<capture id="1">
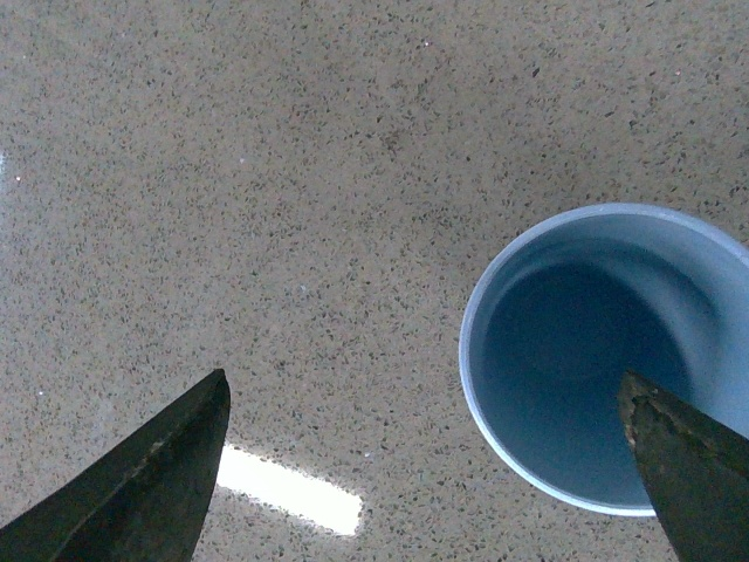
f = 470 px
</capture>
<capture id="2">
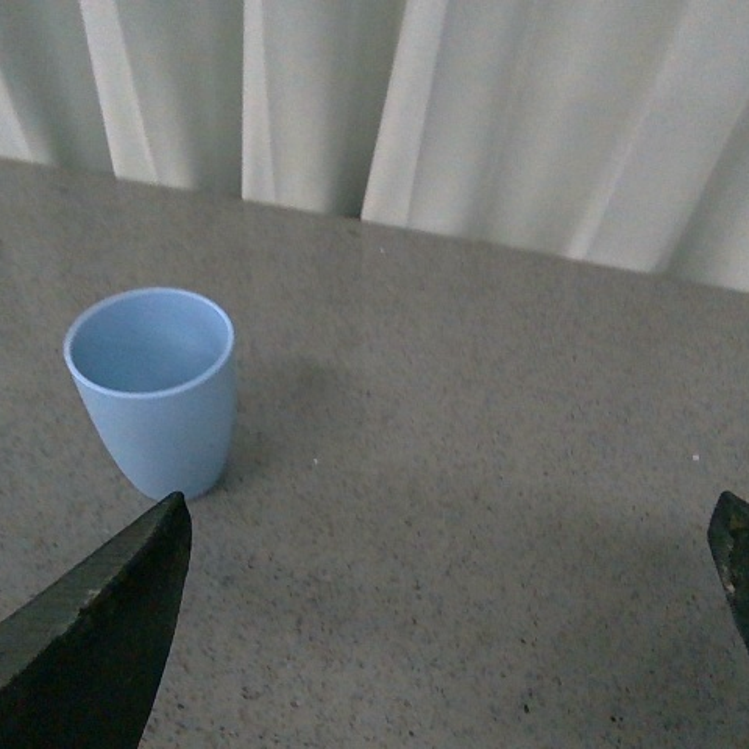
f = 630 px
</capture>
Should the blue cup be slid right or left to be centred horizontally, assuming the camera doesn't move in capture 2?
right
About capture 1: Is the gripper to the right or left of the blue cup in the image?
left
